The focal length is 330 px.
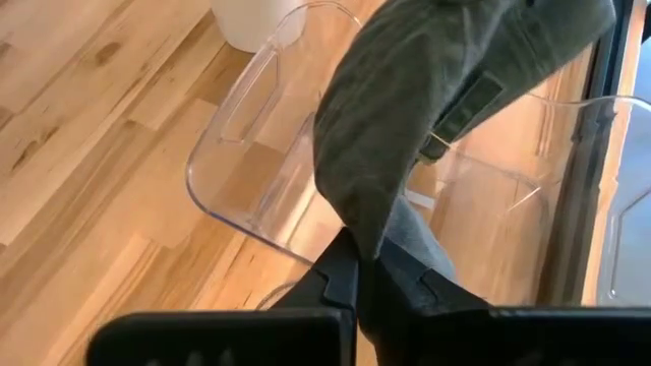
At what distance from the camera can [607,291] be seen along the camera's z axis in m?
0.249

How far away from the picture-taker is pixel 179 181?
0.296m

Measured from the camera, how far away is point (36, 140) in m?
0.311

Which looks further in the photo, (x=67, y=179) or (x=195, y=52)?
(x=195, y=52)

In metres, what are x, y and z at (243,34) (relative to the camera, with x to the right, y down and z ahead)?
(-0.088, -0.153, 0.334)

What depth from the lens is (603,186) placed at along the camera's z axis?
0.894ft

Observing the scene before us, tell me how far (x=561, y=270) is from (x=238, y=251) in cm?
25.8

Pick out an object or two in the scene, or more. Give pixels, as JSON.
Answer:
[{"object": "back strap", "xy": [468, 102]}]

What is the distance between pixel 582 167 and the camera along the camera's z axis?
293 mm

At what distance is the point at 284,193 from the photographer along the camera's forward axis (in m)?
0.292

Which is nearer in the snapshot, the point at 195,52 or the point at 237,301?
the point at 237,301

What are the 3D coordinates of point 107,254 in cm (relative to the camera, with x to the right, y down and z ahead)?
(-18.5, 5.9, 27.0)

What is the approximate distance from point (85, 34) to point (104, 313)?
306 millimetres

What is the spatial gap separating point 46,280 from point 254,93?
0.239 meters

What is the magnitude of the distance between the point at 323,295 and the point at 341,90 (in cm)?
6.9

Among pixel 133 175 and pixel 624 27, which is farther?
pixel 624 27

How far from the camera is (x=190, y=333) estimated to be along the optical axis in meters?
0.034

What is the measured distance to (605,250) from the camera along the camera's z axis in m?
0.259
